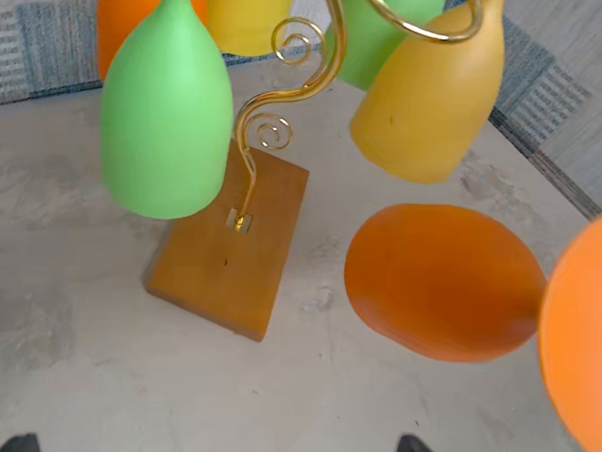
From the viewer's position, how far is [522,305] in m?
0.213

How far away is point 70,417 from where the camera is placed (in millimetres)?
342

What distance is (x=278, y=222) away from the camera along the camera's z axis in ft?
1.633

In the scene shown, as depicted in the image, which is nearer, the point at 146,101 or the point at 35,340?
the point at 146,101

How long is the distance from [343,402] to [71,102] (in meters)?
0.447

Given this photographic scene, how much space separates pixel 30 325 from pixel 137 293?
99mm

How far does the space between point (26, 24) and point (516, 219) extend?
2.167 feet

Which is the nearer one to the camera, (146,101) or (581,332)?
(581,332)

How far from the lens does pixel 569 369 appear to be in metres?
0.143

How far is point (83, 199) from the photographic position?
44.9 cm

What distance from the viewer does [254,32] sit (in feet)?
1.190

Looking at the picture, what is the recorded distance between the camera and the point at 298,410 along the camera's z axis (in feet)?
1.370

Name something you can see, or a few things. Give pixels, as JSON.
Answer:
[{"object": "orange wine glass", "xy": [445, 283]}, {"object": "wine glass rack", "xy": [225, 263]}]

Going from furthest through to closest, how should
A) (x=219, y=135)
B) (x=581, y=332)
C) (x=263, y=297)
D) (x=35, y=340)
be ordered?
(x=263, y=297), (x=35, y=340), (x=219, y=135), (x=581, y=332)

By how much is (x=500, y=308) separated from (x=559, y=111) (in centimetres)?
65.2

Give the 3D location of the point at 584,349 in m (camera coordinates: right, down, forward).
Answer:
(0.076, 0.031, 0.144)

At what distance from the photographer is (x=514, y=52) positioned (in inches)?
30.88

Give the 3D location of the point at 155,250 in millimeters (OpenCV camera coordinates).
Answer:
(-155, 24, 448)
